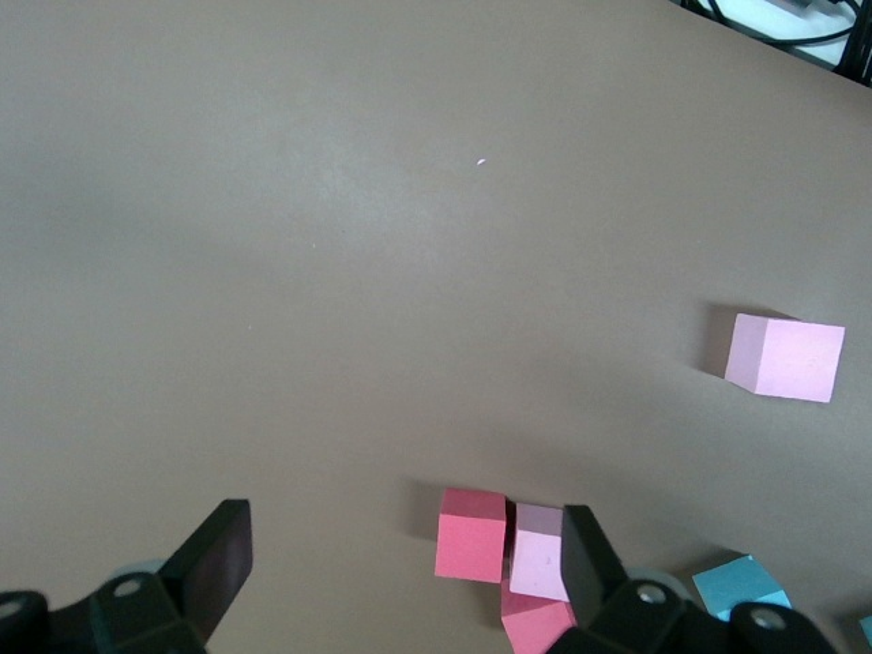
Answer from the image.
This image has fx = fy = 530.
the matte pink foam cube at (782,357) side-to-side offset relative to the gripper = right: 28.9 cm
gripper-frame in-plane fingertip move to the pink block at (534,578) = right: 9.4 cm; down: 18.4 cm
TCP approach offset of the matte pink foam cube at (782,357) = 26.6 cm
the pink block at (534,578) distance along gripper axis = 29.1 cm
